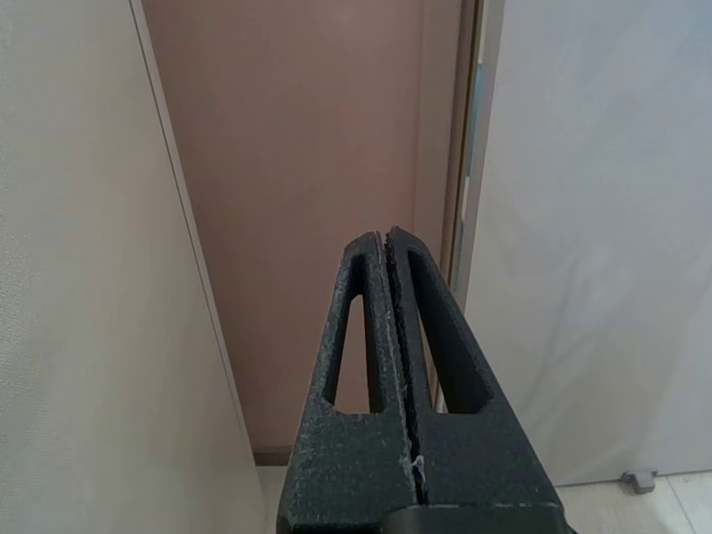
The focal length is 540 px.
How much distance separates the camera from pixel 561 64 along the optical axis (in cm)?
47.5

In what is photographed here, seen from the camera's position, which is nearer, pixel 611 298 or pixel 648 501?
pixel 611 298

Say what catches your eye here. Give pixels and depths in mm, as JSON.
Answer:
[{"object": "door stop", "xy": [635, 481], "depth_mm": 833}]

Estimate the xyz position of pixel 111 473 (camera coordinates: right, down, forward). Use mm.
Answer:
(-162, 137, 345)

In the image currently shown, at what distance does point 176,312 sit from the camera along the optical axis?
0.48 meters

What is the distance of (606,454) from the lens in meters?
0.83

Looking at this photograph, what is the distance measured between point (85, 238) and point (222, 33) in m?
0.30

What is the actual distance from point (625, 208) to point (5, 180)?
0.55 meters

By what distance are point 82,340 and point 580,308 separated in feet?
1.79

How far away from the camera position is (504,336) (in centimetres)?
67.5

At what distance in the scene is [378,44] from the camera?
54.0 cm

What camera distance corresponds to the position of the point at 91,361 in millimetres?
328

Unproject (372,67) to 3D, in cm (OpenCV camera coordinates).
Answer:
(1.7, -20.6, 55.4)

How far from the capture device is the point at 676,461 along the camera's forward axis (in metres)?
0.85

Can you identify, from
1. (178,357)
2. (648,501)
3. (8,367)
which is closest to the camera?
(8,367)

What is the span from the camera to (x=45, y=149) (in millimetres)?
287

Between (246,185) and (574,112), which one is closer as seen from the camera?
(574,112)

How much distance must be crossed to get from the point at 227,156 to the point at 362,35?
0.20 meters
